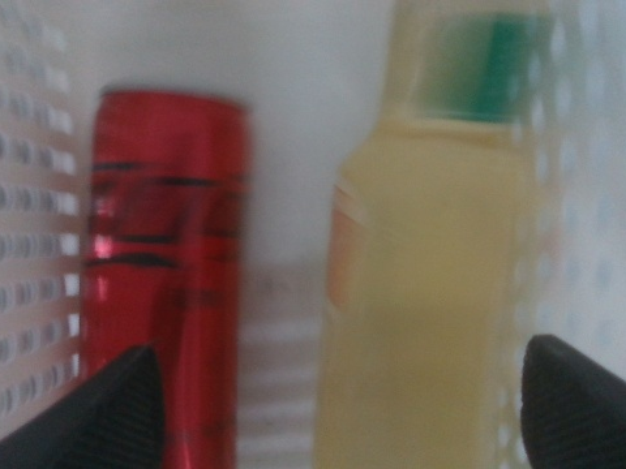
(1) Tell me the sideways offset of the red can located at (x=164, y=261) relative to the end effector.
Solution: Left 5.7cm.
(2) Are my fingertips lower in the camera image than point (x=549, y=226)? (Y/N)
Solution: Y.
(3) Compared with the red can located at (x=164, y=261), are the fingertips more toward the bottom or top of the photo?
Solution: Bottom.
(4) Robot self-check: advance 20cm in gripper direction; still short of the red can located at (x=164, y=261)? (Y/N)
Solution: N.
